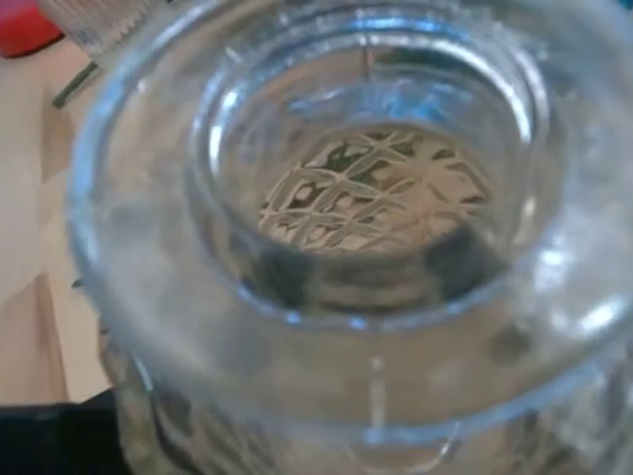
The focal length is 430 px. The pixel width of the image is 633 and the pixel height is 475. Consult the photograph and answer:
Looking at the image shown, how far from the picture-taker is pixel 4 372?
0.22 metres

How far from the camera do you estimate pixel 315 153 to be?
189 mm

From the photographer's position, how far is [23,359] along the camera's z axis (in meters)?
0.22

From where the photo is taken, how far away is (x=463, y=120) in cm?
16.5

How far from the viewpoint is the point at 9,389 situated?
211 mm

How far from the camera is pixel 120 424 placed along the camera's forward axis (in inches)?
1.75

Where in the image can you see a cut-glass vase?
(383, 264)

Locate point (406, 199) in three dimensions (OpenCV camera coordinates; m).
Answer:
(0.036, -0.015, 0.169)

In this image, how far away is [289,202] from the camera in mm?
188

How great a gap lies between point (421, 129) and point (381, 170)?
2.3 cm

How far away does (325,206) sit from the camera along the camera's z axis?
0.602 ft

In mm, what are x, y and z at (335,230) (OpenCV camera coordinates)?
(8, -3, 180)
